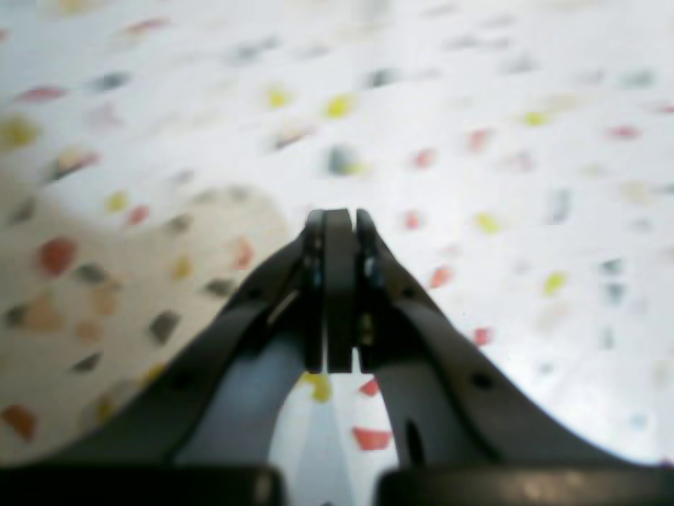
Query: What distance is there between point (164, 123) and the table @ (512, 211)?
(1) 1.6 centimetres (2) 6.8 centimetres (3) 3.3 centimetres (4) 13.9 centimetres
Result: 4
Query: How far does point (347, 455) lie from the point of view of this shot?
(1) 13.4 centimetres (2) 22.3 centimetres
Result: 1
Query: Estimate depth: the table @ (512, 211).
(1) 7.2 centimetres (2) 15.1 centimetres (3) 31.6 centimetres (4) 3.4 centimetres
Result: 2
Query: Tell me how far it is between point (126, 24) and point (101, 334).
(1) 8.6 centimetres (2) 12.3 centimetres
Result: 2
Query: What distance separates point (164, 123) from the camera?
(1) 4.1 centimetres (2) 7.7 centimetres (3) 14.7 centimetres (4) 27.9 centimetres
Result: 3
